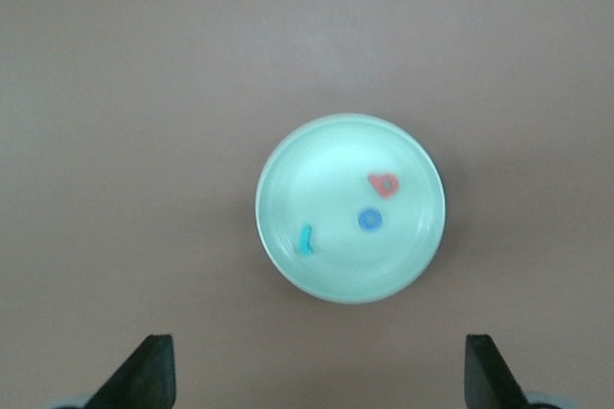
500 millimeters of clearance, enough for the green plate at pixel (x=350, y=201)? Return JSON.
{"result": true}
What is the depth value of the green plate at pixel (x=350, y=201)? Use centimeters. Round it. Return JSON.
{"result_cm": 54}
